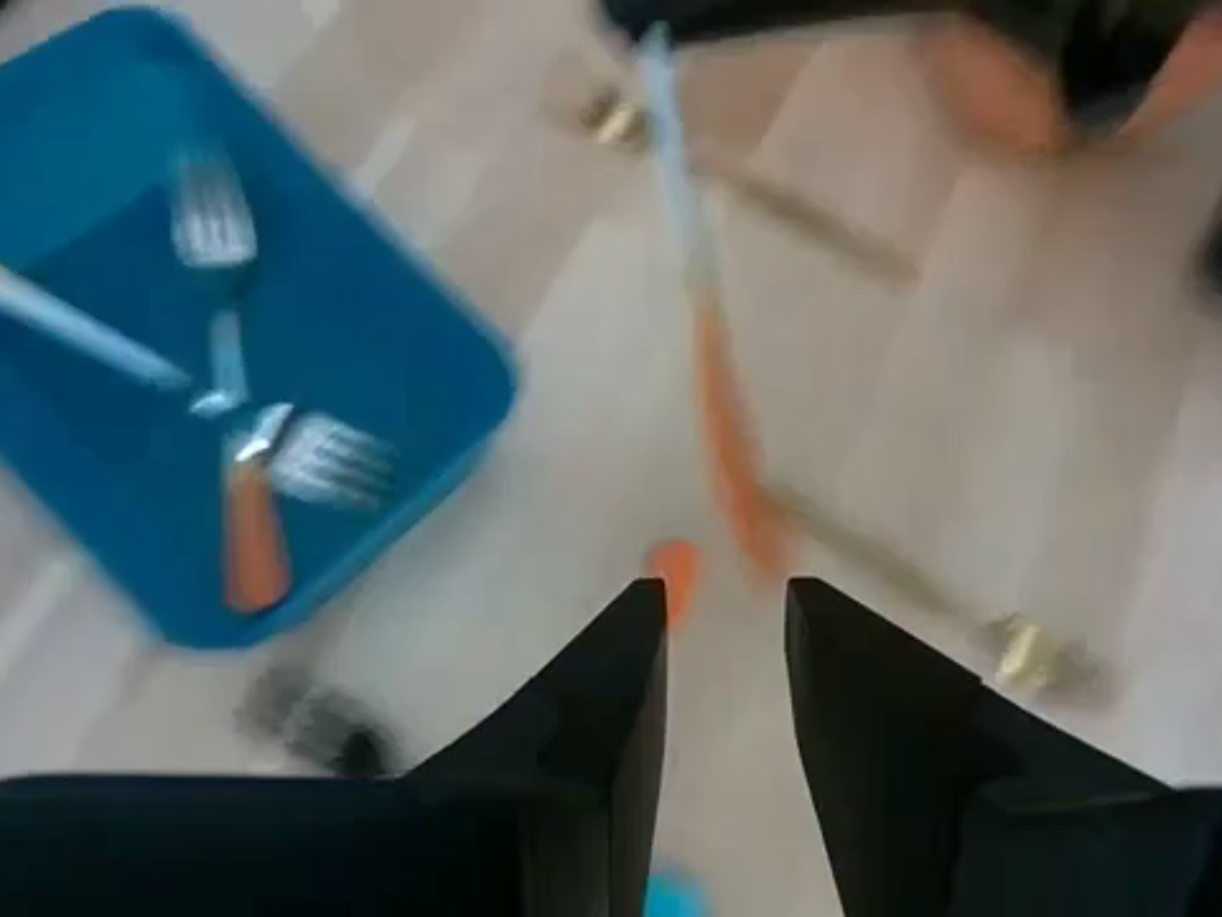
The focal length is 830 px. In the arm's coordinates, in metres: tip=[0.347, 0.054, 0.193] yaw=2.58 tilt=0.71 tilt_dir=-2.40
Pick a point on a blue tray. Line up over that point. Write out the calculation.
Blue tray: pixel (31, 156)
Spot straight below the gripper: (556, 699)
Offset right in the image: about -0.185 m
Offset up in the image: about 0.168 m
Image right, in the arm's axes = (cos(yaw), sin(yaw)) = (cos(2.58), sin(2.58)) = (-0.846, 0.533)
Image up, in the arm's axes = (-sin(yaw), cos(yaw)) = (-0.533, -0.846)
Move = offset right * image right + offset up * image up = -0.185 * (-0.846, 0.533) + 0.168 * (-0.533, -0.846) = (0.067, -0.241) m
Goal = tip + move = (0.347, 0.054) + (0.067, -0.241) = (0.414, -0.187) m
Distance to move = sqrt(0.067^2 + (-0.241)^2) = 0.250 m
Lined up already (within 0.02 m)? 0.250 >= 0.02, so no
